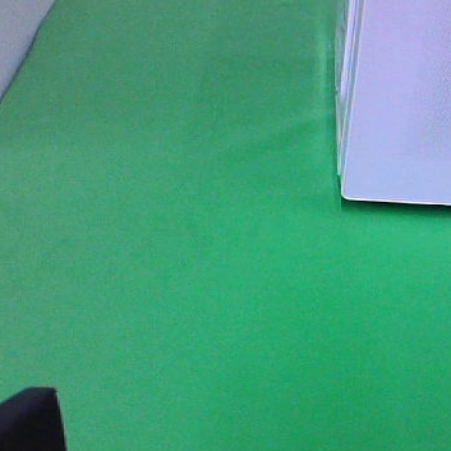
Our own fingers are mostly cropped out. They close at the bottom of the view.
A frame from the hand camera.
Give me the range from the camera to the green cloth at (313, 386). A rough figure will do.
416 mm.
